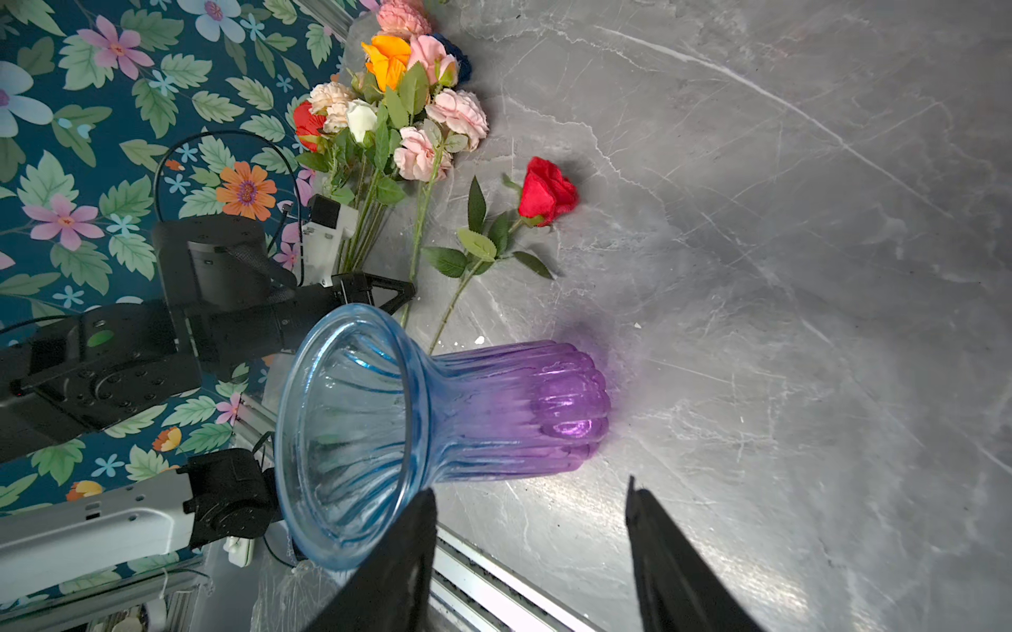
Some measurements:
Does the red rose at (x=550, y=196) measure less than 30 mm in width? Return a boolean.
false

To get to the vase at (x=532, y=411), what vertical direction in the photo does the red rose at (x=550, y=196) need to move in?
down

